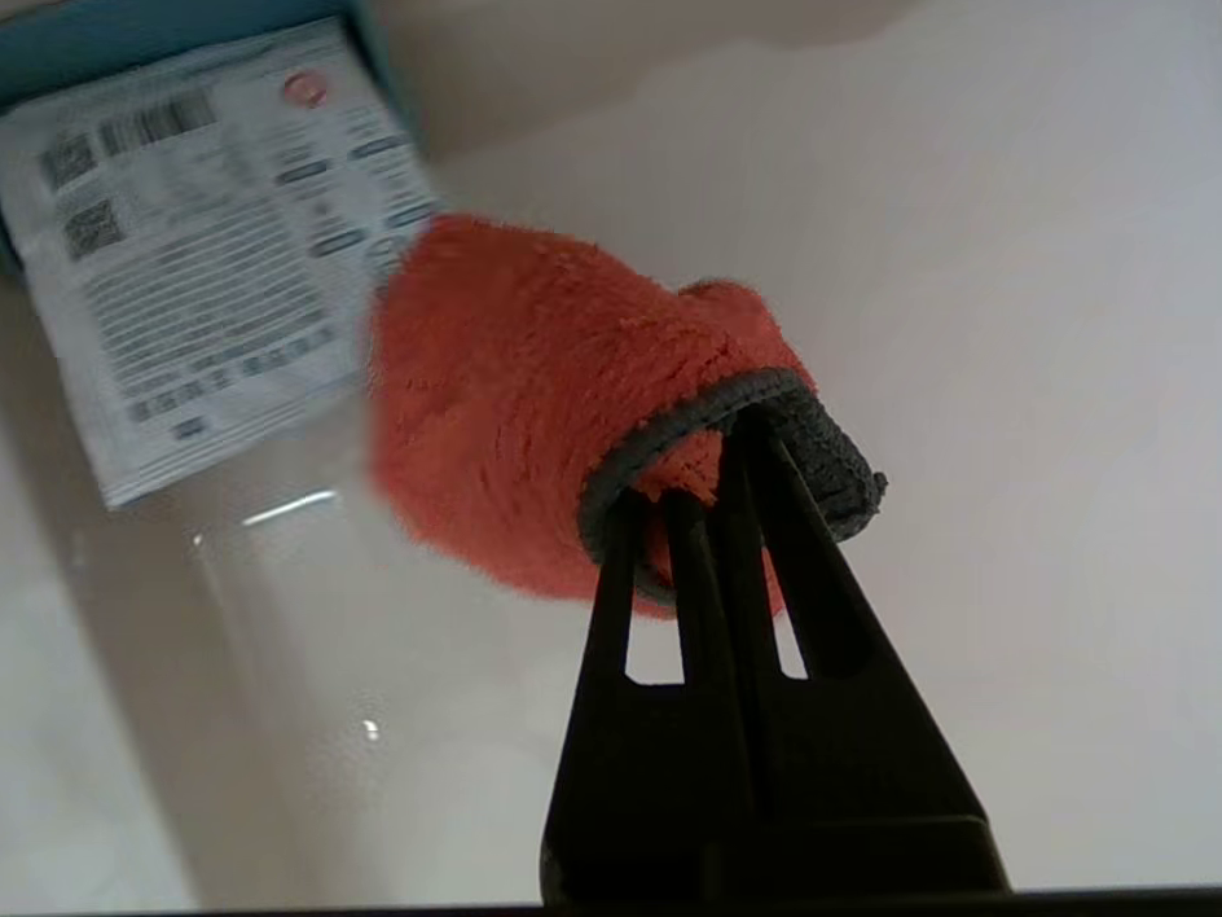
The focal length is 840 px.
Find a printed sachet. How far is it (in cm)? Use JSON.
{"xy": [197, 229], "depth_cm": 22.5}
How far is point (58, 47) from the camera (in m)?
0.215
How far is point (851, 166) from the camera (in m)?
0.266
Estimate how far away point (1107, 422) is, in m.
0.271
